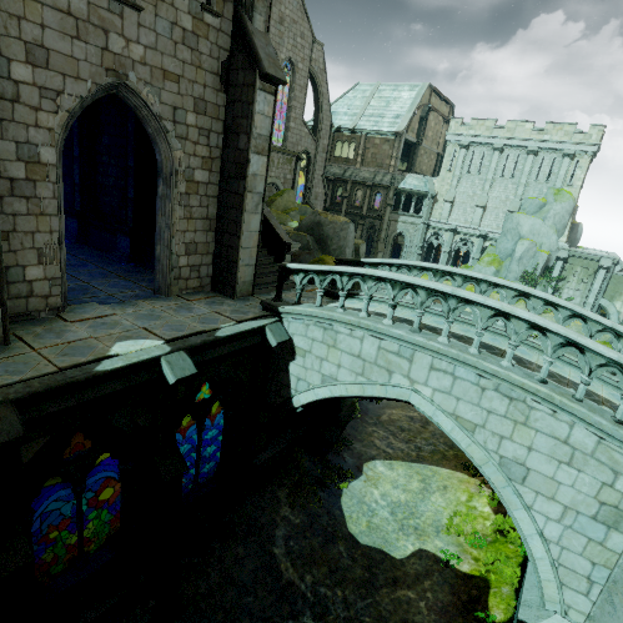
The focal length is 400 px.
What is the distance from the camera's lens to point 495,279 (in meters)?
10.9

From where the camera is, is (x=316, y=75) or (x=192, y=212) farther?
(x=316, y=75)

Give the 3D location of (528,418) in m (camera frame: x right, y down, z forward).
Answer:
(4.35, 2.16, 8.03)

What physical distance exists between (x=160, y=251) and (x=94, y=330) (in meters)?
3.19

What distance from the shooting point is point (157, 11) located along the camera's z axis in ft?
28.8

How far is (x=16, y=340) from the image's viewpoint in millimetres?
7483

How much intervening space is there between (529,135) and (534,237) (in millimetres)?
10021

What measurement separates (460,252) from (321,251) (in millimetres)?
34032

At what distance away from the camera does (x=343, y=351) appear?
33.6 feet

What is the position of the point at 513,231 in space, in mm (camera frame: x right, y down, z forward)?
(20022, -7875, 39998)

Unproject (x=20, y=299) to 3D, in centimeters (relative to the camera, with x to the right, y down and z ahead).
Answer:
(-601, -25, 818)

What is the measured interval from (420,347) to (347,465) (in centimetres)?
784

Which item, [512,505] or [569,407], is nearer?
[569,407]

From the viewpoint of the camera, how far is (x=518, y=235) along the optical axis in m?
39.6

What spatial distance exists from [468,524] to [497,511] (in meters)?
1.08

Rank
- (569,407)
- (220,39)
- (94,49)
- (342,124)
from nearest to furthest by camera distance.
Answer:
(569,407), (94,49), (220,39), (342,124)

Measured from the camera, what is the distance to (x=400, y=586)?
423 inches

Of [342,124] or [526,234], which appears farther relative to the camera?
[342,124]

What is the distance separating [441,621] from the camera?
32.3 ft

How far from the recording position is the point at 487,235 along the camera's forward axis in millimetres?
42669

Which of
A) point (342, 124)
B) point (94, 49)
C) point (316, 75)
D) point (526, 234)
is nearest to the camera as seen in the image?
point (94, 49)

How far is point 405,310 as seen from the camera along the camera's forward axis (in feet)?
40.5

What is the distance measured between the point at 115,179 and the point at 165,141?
19.7 feet
